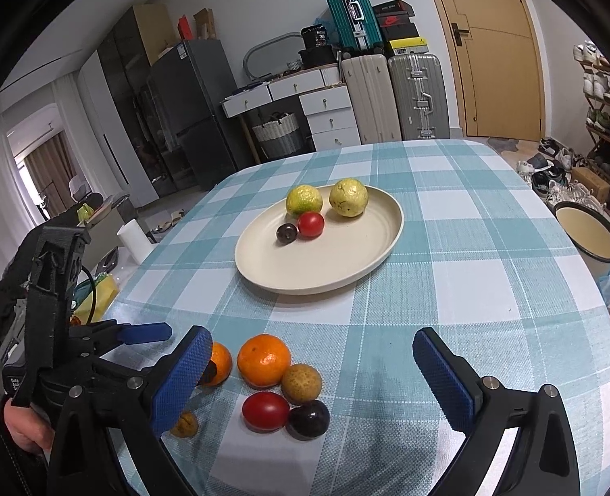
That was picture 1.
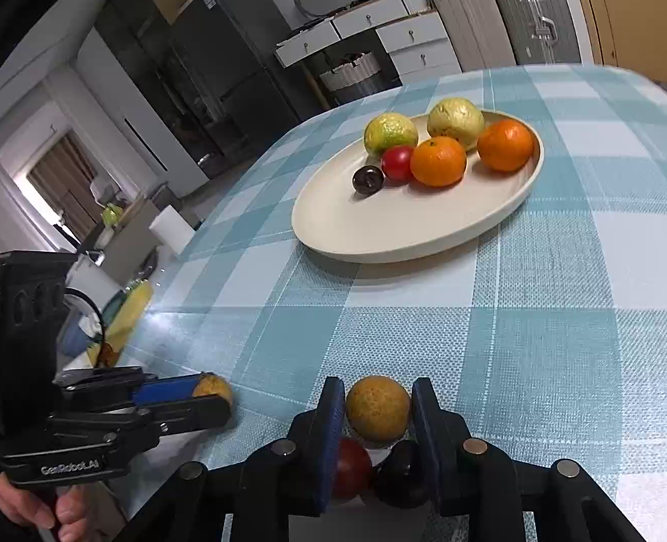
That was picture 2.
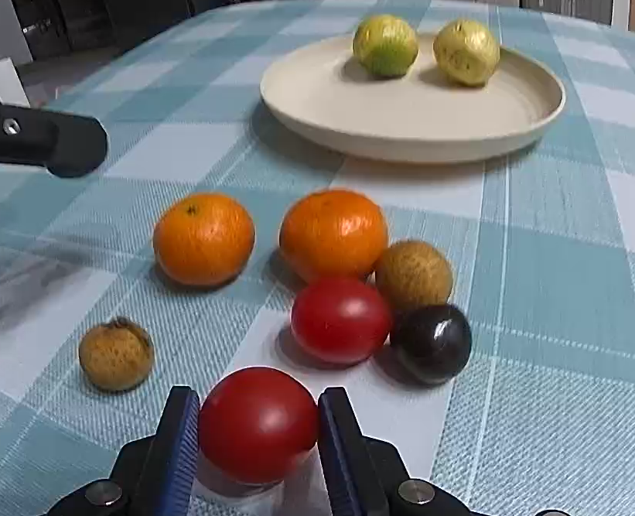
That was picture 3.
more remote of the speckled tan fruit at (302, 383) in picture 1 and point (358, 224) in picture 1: point (358, 224) in picture 1
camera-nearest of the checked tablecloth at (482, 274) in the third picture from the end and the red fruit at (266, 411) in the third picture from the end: the red fruit
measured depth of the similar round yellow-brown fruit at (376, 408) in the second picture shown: 10.7 cm
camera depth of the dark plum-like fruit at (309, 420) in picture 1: 12.3 cm
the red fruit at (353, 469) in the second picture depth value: 9.5 cm
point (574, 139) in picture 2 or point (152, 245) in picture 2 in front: point (574, 139) in picture 2
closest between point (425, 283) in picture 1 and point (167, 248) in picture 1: point (425, 283) in picture 1
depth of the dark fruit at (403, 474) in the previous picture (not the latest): 8.8 cm
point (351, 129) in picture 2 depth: 42.9 cm
